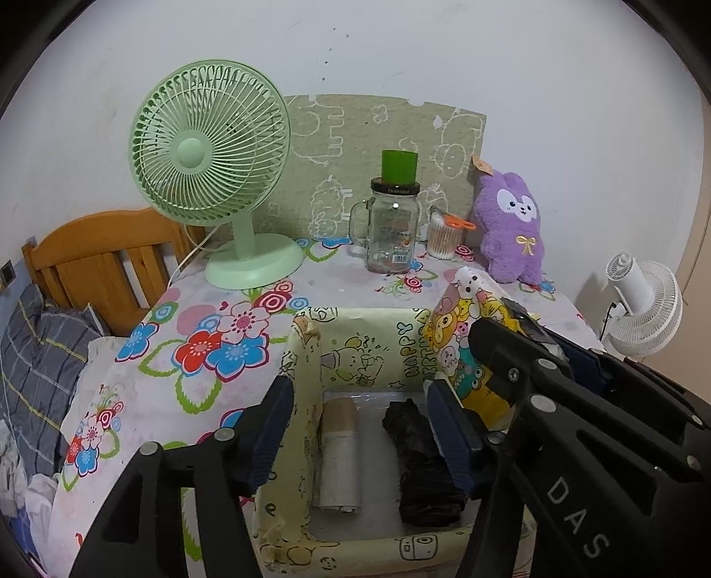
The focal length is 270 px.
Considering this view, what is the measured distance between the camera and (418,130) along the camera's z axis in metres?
0.407

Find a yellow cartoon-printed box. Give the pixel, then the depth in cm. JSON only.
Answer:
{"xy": [369, 351], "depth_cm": 20.4}

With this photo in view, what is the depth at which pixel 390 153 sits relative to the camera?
0.328m

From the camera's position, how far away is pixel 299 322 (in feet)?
0.579

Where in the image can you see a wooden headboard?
(102, 262)

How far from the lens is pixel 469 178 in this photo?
0.460m

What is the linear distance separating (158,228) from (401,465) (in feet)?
1.991

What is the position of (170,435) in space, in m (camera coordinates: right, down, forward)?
(-0.176, 0.116, 0.192)

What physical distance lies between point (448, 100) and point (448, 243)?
0.277m

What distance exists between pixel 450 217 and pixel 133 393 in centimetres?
52.7

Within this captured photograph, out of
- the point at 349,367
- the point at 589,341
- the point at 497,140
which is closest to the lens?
the point at 349,367

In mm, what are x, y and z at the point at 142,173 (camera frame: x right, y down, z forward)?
(-274, -174, 232)

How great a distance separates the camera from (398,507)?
0.160 m

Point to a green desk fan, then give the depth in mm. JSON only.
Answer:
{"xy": [209, 174], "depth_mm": 242}

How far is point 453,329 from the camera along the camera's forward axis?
0.463 ft

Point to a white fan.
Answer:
(645, 307)

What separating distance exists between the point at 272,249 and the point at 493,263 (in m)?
0.376

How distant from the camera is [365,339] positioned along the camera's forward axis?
0.197 meters

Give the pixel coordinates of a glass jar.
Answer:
[393,231]

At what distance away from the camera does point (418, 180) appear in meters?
0.467

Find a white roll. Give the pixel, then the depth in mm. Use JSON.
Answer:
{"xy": [340, 463], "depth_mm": 167}

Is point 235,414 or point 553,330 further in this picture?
point 553,330
